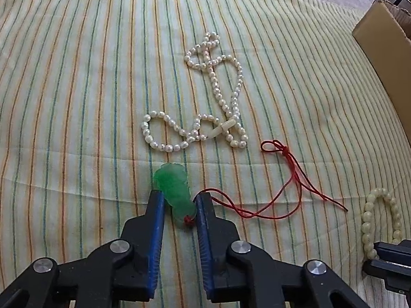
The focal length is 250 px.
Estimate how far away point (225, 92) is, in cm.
15.6
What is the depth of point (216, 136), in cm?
14.1
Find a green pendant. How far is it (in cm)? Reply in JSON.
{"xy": [172, 189], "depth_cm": 11.8}
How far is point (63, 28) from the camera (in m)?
0.158
